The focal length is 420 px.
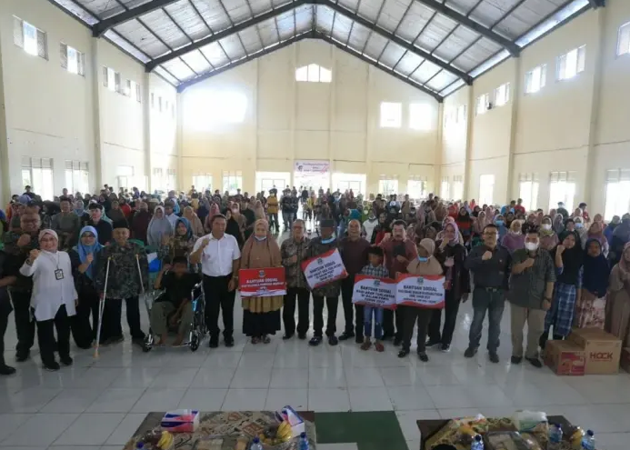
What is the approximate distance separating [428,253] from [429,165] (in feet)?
74.3

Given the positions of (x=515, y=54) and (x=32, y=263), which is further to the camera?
(x=515, y=54)

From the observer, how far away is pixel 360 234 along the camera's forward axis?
552 centimetres

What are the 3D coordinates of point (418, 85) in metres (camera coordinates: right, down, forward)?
(6.36, -8.52, 25.38)

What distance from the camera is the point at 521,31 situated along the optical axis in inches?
606

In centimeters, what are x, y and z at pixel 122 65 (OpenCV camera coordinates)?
(-822, -683, 1796)

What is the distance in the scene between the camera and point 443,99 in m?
25.7

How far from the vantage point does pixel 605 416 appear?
391 cm

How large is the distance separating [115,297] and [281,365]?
7.19 feet

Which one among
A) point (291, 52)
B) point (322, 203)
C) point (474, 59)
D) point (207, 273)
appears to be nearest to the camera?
point (207, 273)

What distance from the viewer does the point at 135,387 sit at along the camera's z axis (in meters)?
4.44

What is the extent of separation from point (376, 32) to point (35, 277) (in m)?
19.1

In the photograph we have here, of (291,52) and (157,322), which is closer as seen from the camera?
(157,322)

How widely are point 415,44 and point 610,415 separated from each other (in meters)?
19.3

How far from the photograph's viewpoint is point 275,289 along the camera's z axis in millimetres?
5359

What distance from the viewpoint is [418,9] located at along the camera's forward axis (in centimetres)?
1639

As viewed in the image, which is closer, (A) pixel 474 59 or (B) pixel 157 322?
(B) pixel 157 322

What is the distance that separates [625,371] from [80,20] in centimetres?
1768

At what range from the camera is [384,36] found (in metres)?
20.2

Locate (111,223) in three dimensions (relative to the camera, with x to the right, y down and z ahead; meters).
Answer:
(-3.25, -0.03, 6.75)

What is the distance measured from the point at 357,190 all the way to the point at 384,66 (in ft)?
24.7

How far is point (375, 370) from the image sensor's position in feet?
15.8

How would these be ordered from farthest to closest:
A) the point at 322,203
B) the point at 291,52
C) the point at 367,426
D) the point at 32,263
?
the point at 291,52, the point at 322,203, the point at 32,263, the point at 367,426
